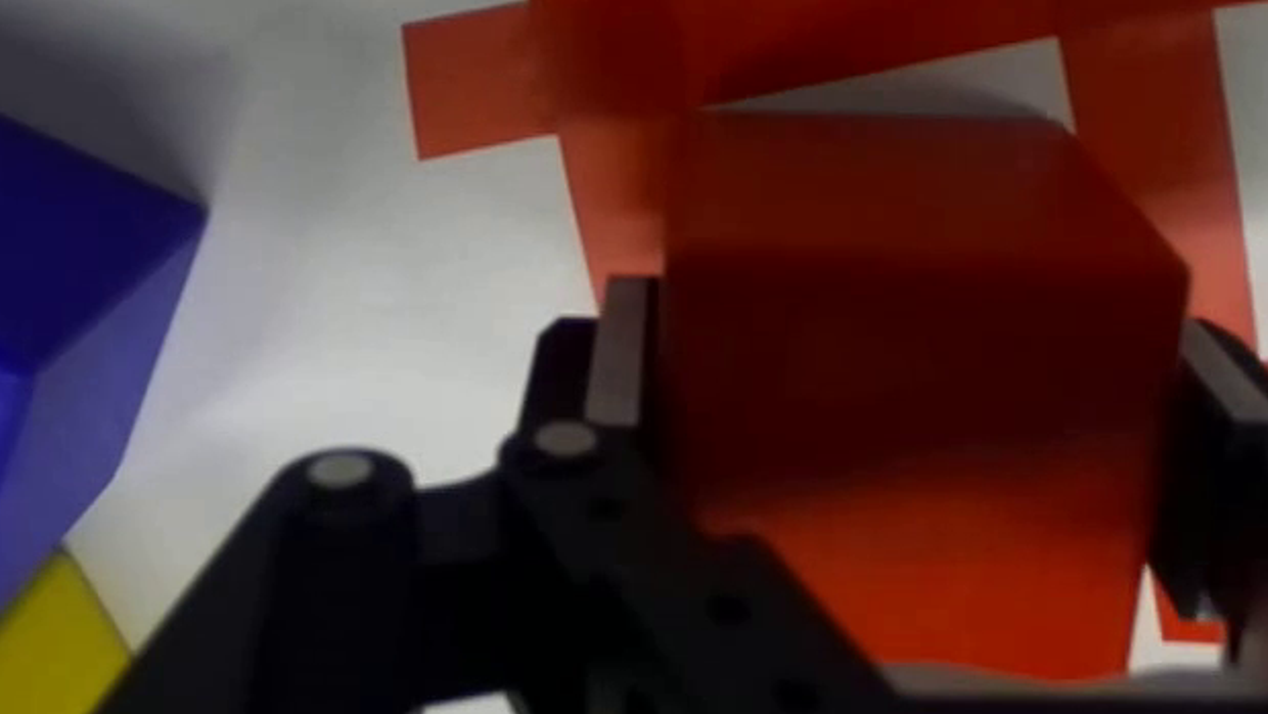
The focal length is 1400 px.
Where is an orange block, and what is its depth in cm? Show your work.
Position in the image: (925, 287)
Endpoints: (664, 383), (1161, 406)
Apparent size = √((1161 - 664)² + (406 - 383)²) = 498 px
Actual size ≈ 4.9 cm
Depth = focal length · actual size / apparent size = 1400 · 4.9 / 498 = 13.8 cm
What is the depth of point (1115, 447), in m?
0.140
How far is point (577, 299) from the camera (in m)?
0.193
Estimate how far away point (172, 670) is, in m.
0.097
